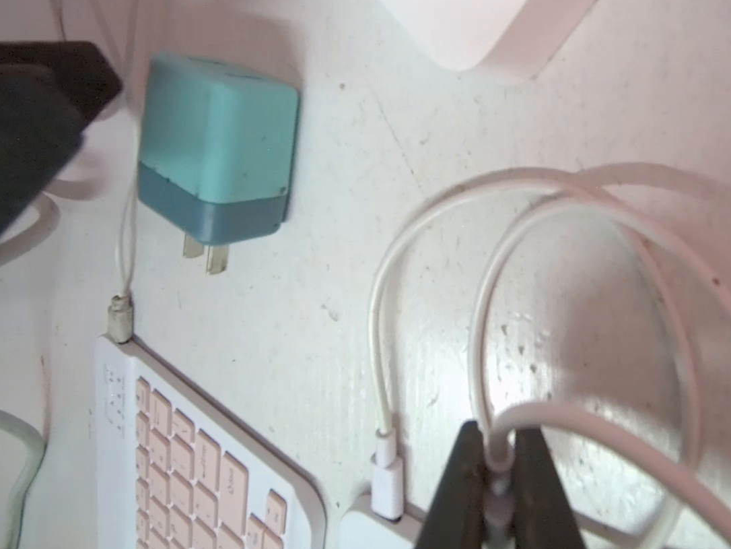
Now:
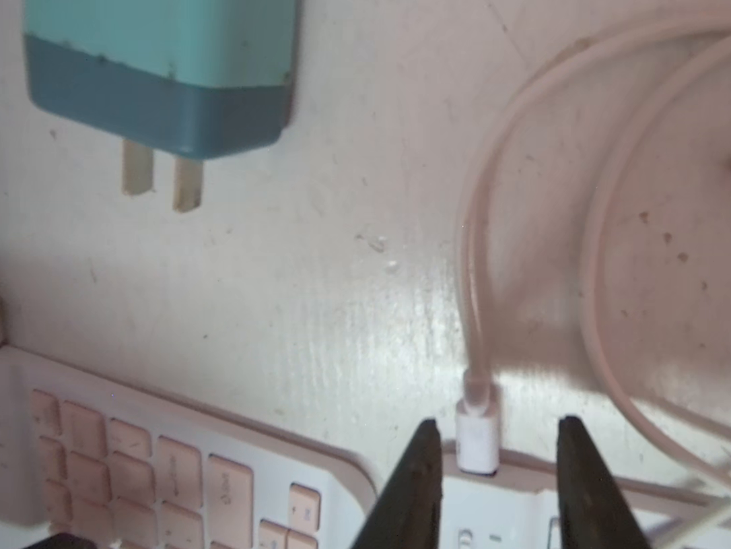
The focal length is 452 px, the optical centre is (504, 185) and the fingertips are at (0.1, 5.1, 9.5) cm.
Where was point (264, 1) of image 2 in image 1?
[263, 146]
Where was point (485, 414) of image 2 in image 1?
[389, 467]
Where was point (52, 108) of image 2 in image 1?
[147, 204]
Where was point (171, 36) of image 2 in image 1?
[199, 172]
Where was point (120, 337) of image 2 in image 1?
[189, 349]
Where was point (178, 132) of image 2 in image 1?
[200, 229]
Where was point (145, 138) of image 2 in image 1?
[185, 230]
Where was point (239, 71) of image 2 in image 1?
[240, 191]
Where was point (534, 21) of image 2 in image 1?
[430, 169]
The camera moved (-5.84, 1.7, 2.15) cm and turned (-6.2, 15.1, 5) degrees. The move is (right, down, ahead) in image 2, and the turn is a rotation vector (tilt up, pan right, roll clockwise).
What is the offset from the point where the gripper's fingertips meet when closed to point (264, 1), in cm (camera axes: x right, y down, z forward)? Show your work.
Match in image 1: (263, 146)
Lens distortion: small
With the camera's turn undone = (263, 146) rotated by (6.2, -15.1, -5) degrees = (69, 114)
Parallax in x = 69 - 264 = -195 px
Pixels from centre = 69 - 504 = -435 px
Depth = (focal length × move right - pixels from centre × move ahead) / parallax = (452 × (-5.84) - (-435) × 2.15) / (-195) = (-2639.68 - (-935.25)) / (-195) = -1704.43 / (-195) = 8.7 cm
Right of the camera ≈ -4.6 cm
Down from the camera ≈ -3.3 cm
From the fingertips = (right, down, depth) - fingertips = (-4.6, -3.3, 8.7) - (0.1, 5.1, 9.5) = (-4.7, -8.4, -0.8) cm
Would the fingertips close on that exact spot? no
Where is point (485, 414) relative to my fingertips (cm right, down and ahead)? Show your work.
Match in image 1: (389, 467)
Lens distortion: small
With the camera's turn undone = (389, 467) rotated by (6.2, -15.1, -5) degrees = (287, 441)
Parallax in x = 287 - 485 = -198 px
Pixels from centre = 287 - 504 = -217 px
Depth = (focal length × move right - pixels from centre × move ahead) / parallax = (452 × (-5.84) - (-217) × 2.15) / (-198) = (-2639.68 - (-466.55)) / (-198) = -2173.13 / (-198) = 11.0 cm
Right of the camera ≈ -0.5 cm
Down from the camera ≈ 5.2 cm
From the fingertips = (right, down, depth) - fingertips = (-0.5, 5.2, 11.0) - (0.1, 5.1, 9.5) = (-0.6, 0.1, 1.5) cm
Would the fingertips close on that exact spot? maybe
